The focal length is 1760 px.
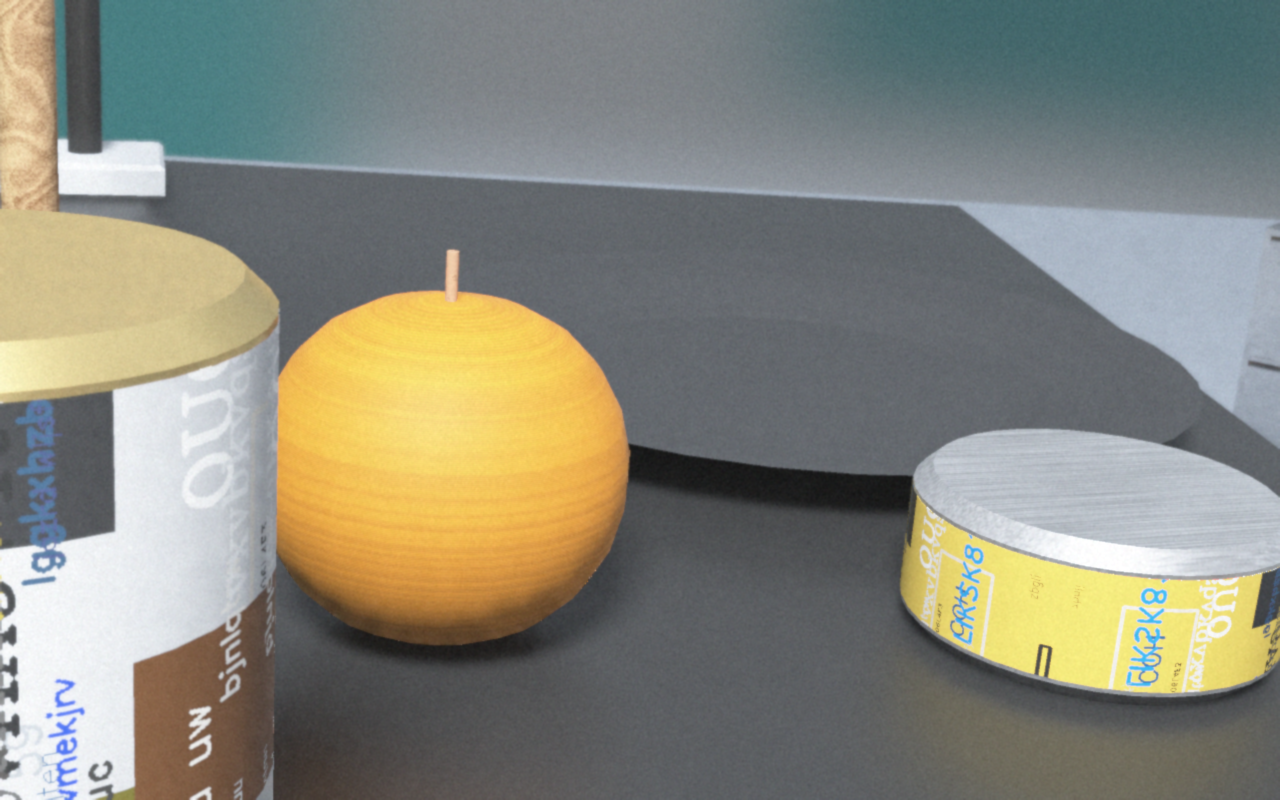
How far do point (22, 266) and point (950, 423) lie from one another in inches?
14.49

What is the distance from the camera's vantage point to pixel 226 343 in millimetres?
193

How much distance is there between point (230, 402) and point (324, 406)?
0.475ft

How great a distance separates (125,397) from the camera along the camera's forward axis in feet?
0.59

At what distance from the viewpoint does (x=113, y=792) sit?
7.60 inches

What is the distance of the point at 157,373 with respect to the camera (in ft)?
0.60

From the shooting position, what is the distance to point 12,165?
1.238 feet

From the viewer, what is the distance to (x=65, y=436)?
0.583ft

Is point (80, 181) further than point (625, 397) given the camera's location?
Yes

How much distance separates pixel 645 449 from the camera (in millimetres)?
501

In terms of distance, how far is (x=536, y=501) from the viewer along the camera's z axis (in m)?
0.34

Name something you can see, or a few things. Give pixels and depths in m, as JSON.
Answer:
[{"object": "can", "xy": [1095, 565], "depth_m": 0.355}]

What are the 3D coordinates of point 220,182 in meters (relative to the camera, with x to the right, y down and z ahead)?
(-0.197, -0.102, 0.827)

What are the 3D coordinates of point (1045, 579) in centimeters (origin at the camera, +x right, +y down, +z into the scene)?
(8.3, 3.7, 36.0)

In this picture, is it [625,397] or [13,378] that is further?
[625,397]

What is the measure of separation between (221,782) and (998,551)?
20.1cm

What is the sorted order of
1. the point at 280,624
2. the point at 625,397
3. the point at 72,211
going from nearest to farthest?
1. the point at 280,624
2. the point at 625,397
3. the point at 72,211

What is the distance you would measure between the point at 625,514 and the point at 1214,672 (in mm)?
153
